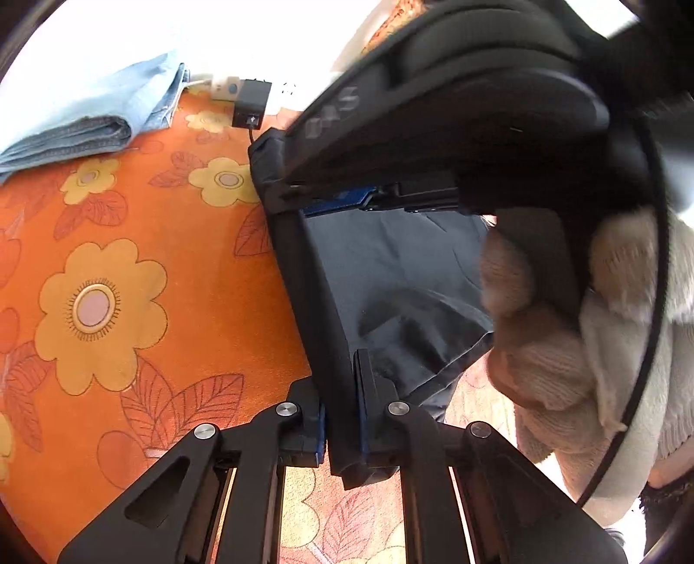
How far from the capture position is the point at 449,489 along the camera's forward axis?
0.043m

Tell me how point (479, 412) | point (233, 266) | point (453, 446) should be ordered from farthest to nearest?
point (479, 412) → point (233, 266) → point (453, 446)

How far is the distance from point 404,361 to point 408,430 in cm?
9.8

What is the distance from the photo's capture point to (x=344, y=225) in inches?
8.22

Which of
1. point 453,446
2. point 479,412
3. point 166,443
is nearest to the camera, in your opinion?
point 453,446

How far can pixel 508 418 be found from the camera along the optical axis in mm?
195

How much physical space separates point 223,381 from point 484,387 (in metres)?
0.208

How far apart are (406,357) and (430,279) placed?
0.272ft

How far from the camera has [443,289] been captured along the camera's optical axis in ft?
0.720

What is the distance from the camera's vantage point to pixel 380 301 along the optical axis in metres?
0.181

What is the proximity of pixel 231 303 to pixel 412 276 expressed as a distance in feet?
0.455

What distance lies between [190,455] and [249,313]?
98mm

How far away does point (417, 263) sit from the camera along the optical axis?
0.223 metres

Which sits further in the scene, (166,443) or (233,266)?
(233,266)

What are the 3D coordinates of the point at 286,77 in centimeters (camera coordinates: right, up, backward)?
(-6.9, 26.1, -24.9)

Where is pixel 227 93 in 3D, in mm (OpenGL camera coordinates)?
(-158, 270, -269)

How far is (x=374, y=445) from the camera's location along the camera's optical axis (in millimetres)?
66

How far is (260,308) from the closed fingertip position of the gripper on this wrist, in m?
0.056

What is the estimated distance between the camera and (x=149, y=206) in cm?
14.8

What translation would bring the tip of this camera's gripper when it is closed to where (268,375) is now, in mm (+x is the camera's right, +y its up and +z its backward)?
(-38, -11, 0)

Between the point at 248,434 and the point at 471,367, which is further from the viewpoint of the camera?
the point at 471,367

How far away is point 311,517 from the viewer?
0.098 metres

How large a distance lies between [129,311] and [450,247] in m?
0.283

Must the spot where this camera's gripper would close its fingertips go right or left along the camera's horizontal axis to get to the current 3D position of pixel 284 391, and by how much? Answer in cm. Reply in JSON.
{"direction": "left", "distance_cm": 3.0}

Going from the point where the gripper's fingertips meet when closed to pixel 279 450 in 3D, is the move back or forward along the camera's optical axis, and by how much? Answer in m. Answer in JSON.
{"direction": "back", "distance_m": 0.068}

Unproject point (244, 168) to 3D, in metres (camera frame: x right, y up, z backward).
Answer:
(-0.089, 0.109, -0.213)

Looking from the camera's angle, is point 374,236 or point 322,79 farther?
point 322,79
